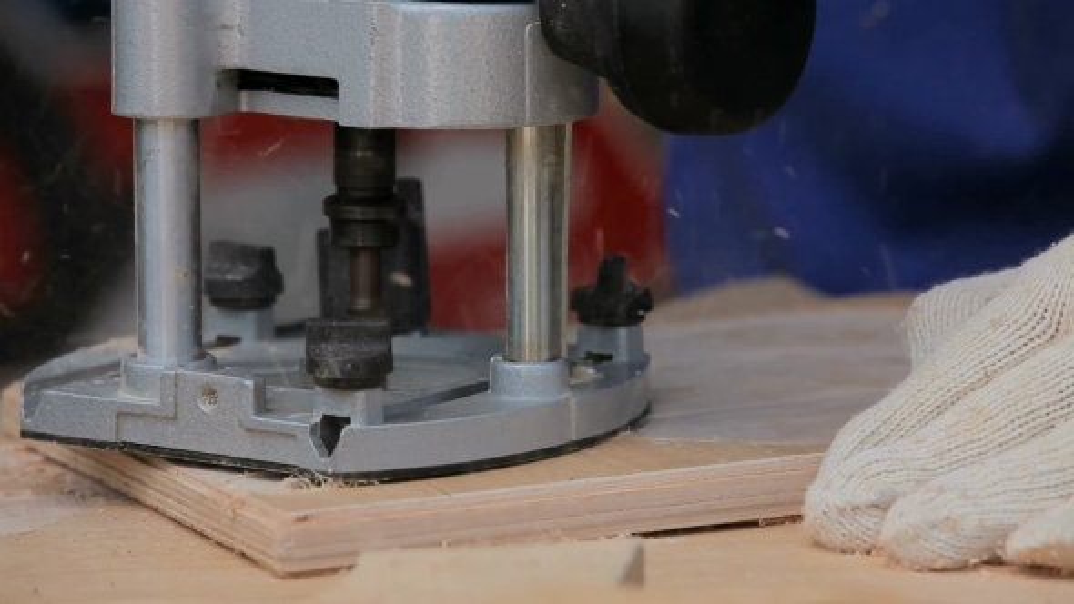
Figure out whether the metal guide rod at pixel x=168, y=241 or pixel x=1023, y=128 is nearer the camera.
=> the metal guide rod at pixel x=168, y=241
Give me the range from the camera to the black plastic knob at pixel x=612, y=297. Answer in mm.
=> 902 millimetres
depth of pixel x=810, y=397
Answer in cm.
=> 93.3 centimetres
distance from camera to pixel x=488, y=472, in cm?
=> 82.2 centimetres
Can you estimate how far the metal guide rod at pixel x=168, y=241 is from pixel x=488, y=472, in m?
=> 0.106 metres
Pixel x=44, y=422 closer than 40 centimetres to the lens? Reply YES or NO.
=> NO
